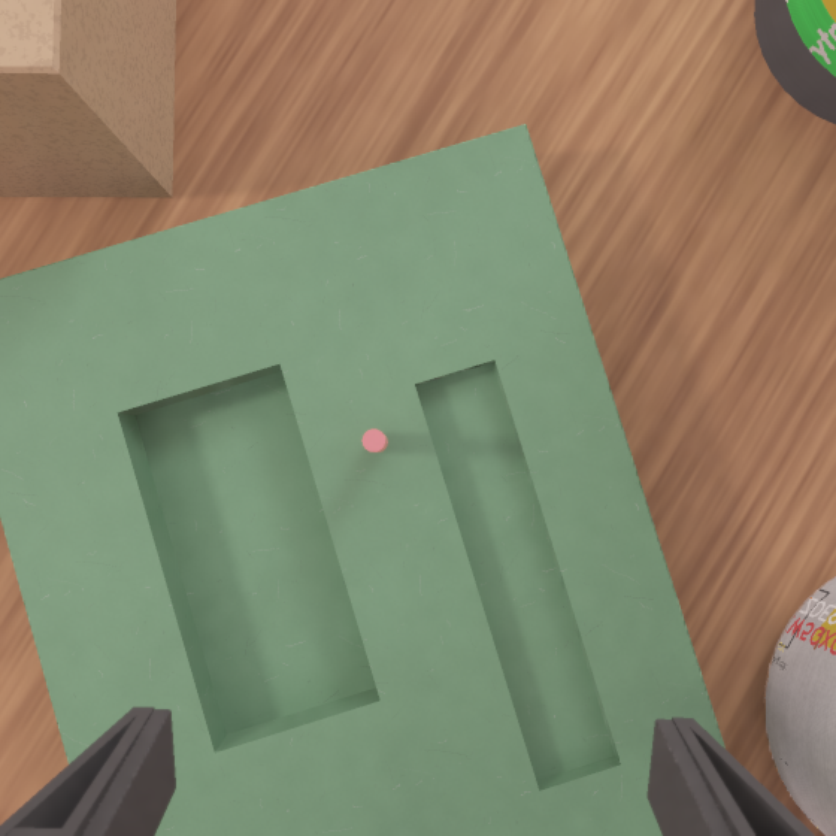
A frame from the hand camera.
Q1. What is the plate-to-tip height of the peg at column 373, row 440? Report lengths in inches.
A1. 0.7 inches.

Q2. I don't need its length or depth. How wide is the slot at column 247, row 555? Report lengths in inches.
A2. 1.5 inches.

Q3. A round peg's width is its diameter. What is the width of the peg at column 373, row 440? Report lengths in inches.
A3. 0.2 inches.

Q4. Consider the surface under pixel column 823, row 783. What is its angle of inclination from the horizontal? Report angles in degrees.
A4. 90°.

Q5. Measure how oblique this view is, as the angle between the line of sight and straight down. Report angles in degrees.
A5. 3°.

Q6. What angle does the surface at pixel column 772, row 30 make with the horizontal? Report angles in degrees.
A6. 90°.

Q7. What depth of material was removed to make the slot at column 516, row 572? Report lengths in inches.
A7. 0.2 inches.

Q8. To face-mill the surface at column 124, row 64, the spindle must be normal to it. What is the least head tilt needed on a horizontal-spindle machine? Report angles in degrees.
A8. 0°.

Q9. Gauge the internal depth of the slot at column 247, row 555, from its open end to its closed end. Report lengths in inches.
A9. 0.4 inches.

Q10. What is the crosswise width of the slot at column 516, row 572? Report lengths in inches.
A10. 0.7 inches.

